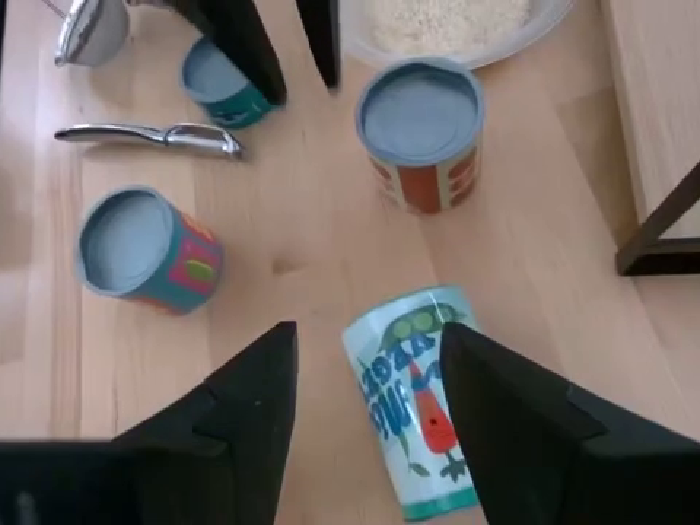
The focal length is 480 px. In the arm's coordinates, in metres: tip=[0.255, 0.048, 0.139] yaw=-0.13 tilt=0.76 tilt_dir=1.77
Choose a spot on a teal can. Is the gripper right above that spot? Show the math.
Teal can: at (220, 89)
Where the gripper would land: (424, 383)
Gap right in the picture ≈ -0.124 m
Gap up in the picture ≈ 0.196 m
Picture right, in the arm's axes = (cos(yaw), sin(yaw)) = (cos(-0.13), sin(-0.13)) = (0.992, -0.130)
Picture up, in the arm's axes = (-sin(yaw), cos(yaw)) = (0.130, 0.992)
Move = gap right × picture right + gap up × picture up = -0.124 × (0.992, -0.130) + 0.196 × (0.130, 0.992) = (-0.098, 0.211) m
New position = tip + move = (0.255, 0.048) + (-0.098, 0.211) = (0.157, 0.259) m
Length of the move = √((-0.098)² + 0.211²) = 0.233 m
Lined up (within 0.02 m)? 0.233 ≥ 0.02, so no
